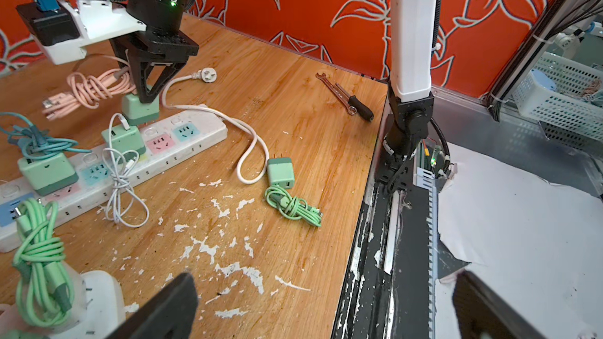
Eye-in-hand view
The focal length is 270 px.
Q: Which side should I shove the white power strip near column 203, row 126 from, left or right, so it slides out of the frame across the more distant side edge?
A: left
Q: In the camera's view, which way, left or right, should the white power strip near column 203, row 126 be pushed to move it toward the gripper?
A: right
